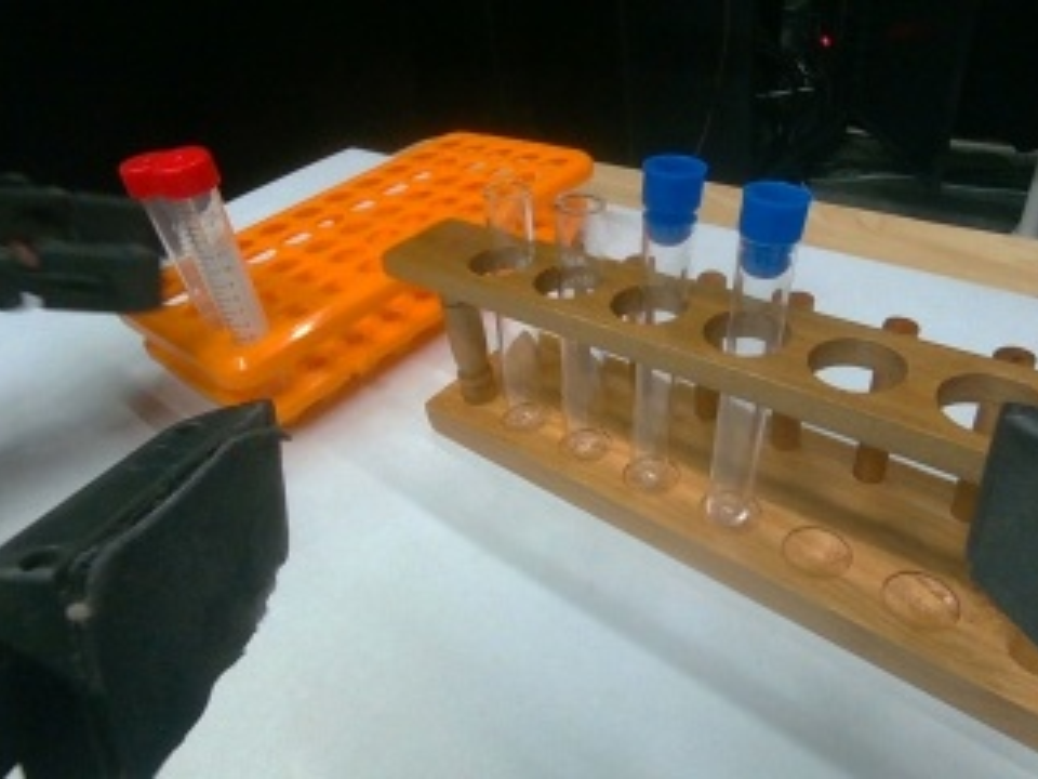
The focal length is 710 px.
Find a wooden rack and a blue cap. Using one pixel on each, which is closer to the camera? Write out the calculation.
Wooden rack: pixel (848, 556), depth ≈ 21.0 cm
Blue cap: pixel (673, 170), depth ≈ 17.8 cm
Compare the depths: 17.8 < 21.0
Closer to the camera: blue cap
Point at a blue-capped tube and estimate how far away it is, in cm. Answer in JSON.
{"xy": [776, 202], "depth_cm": 16.3}
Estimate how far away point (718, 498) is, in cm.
22.2
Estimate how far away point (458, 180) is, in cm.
41.2
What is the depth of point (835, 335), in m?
0.180
